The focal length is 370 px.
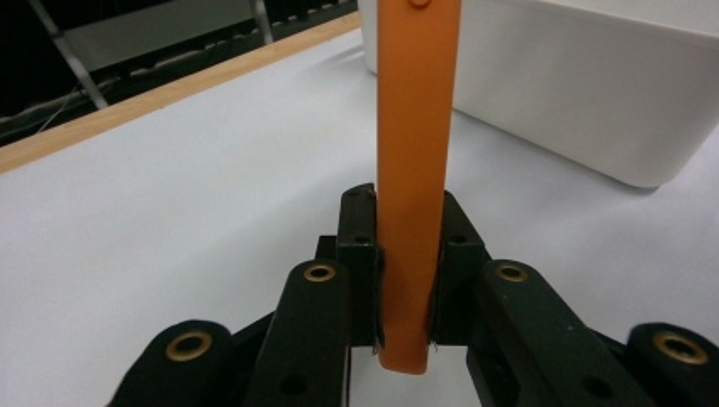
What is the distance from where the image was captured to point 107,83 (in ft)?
6.045

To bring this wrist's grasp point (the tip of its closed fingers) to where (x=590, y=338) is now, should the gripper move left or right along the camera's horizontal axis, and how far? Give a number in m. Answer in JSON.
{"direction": "right", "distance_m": 0.026}

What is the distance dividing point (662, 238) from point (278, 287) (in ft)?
0.693

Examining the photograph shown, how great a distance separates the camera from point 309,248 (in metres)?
0.215

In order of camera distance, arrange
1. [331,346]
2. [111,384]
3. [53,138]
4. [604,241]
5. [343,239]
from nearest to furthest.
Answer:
[331,346] < [343,239] < [111,384] < [604,241] < [53,138]

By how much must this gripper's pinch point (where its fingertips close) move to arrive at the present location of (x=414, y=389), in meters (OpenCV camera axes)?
(0.014, 0.072, 0.043)

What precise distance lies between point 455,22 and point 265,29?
6.049 ft

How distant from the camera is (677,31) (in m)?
0.167

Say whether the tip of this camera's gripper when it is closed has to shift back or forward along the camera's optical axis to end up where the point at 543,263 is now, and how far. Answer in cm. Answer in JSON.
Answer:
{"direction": "forward", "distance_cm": 8.2}

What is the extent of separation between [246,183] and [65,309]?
0.124m

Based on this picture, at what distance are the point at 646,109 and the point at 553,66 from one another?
2.13 inches

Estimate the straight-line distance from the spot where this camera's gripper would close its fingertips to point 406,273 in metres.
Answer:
0.032

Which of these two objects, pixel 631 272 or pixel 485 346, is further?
pixel 631 272

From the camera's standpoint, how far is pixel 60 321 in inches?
7.61

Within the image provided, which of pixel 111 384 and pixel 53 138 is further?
pixel 53 138

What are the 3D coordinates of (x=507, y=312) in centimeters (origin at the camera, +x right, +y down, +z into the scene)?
(2.5, 1.8, 6.2)

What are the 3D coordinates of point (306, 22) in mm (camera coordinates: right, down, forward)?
(-333, -1128, 2282)

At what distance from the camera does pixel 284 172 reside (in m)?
0.266

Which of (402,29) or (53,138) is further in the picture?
(53,138)

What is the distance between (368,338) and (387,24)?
65mm

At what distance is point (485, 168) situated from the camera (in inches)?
9.90

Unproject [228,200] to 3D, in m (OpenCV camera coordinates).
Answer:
(-0.089, -0.002, 0.249)

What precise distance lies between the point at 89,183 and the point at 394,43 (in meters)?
0.296

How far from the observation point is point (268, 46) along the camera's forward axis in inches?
19.14

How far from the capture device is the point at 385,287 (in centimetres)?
8.5

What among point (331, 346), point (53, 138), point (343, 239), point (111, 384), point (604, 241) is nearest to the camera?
point (331, 346)

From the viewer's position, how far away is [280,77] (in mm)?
373
